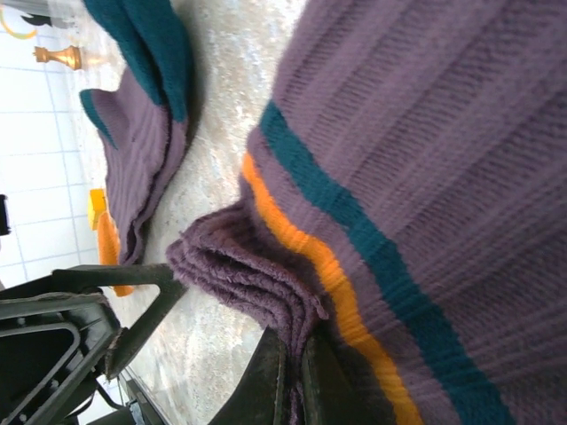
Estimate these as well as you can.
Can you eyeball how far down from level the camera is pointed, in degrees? 34 deg
